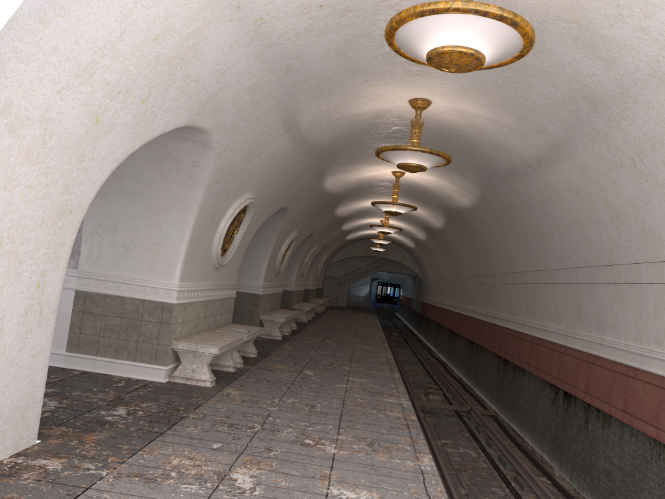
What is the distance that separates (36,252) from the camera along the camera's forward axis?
3.99 meters

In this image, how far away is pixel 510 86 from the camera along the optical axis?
632 centimetres

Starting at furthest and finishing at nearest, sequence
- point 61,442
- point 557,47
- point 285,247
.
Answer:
point 285,247 → point 557,47 → point 61,442

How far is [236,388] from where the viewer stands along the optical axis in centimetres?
727

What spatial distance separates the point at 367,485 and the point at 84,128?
3339 millimetres

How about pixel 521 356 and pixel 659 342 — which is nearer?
pixel 659 342

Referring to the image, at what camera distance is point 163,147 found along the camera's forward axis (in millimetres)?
6452

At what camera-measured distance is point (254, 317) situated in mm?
13110

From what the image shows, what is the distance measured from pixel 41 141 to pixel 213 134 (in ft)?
8.30

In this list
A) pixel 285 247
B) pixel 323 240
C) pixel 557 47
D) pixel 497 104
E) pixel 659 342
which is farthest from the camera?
pixel 323 240

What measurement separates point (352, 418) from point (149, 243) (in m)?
3.27

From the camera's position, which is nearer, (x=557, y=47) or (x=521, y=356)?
(x=557, y=47)

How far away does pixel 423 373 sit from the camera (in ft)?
62.3

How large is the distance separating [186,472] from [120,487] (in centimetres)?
54

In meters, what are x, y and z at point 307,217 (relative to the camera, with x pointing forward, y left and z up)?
(14.73, 0.64, 0.81)

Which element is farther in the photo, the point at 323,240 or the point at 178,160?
the point at 323,240

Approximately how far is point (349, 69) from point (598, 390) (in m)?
5.32

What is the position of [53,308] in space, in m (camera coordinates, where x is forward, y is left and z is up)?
(4.36, 2.11, -0.45)

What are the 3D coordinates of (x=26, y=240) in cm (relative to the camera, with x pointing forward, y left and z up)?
(385, 205, 6)

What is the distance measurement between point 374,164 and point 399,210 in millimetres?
1221

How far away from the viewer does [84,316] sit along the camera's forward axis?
23.6ft

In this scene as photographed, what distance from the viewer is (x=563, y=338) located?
30.4ft

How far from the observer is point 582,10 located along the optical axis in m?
4.48
